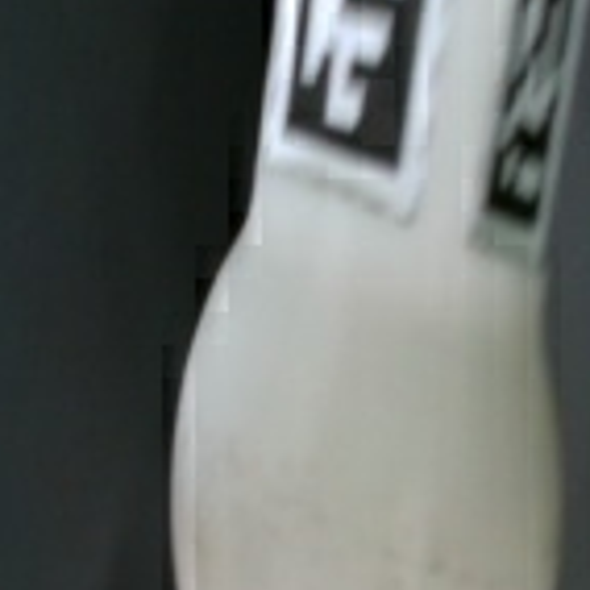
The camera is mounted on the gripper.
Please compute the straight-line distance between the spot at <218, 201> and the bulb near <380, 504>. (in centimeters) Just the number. 5.9
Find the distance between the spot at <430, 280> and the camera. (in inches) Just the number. 3.3
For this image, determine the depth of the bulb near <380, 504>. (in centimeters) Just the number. 8.1
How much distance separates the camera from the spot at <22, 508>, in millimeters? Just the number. 132
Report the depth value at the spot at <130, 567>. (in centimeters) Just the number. 13.6
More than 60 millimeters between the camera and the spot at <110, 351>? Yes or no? Yes
